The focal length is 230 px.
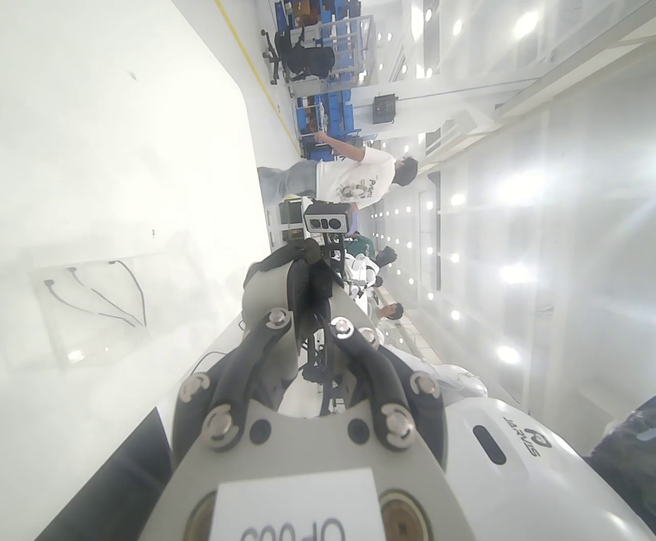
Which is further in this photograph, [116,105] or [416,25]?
[416,25]

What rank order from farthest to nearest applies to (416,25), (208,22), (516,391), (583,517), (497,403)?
(416,25) > (516,391) > (208,22) > (497,403) > (583,517)

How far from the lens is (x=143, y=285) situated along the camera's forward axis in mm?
290

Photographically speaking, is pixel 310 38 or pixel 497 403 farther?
pixel 310 38

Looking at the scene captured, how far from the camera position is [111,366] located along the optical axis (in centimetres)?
24.1

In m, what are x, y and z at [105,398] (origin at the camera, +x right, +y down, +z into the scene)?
(-0.213, 0.132, 0.231)

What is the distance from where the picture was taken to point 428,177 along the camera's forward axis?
597.4 cm

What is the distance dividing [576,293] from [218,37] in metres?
5.254

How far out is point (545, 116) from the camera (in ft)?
11.238

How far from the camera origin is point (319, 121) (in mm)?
5443

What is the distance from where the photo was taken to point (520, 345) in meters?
3.954

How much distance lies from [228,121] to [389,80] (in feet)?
21.453

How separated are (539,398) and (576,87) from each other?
15.034 feet

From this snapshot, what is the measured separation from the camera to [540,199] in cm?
353.2

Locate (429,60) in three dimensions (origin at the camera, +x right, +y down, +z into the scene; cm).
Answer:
(233.4, -426.9, 468.9)

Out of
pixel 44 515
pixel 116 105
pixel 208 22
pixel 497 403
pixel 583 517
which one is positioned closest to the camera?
pixel 44 515

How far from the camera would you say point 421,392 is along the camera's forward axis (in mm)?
71

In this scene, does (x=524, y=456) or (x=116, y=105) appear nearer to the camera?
(x=116, y=105)

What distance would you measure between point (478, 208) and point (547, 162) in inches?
49.97

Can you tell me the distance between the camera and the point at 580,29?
2.922m

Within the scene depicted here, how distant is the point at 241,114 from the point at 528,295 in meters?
4.943

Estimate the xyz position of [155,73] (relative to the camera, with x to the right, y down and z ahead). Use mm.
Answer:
(-242, -295, 345)

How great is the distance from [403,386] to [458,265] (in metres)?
6.047
